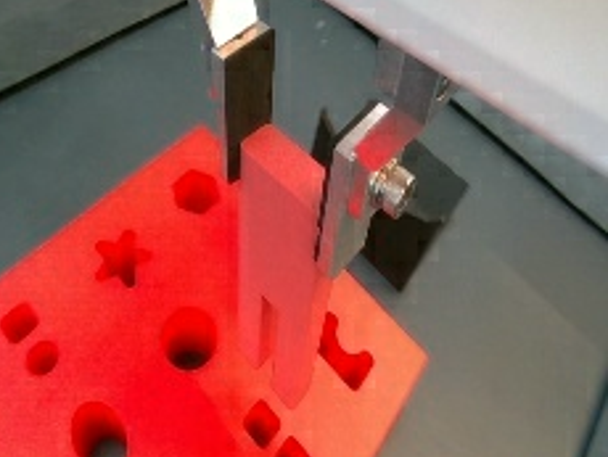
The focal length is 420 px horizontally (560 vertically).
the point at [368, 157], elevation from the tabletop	0.219m.
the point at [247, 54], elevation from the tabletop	0.209m.
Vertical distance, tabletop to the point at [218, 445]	0.048m.
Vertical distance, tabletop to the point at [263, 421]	0.035m.
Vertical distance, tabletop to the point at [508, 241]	0.000m.
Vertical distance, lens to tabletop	0.285m.
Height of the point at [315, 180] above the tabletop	0.190m.
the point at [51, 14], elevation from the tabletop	0.032m.
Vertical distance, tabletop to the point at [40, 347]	0.045m.
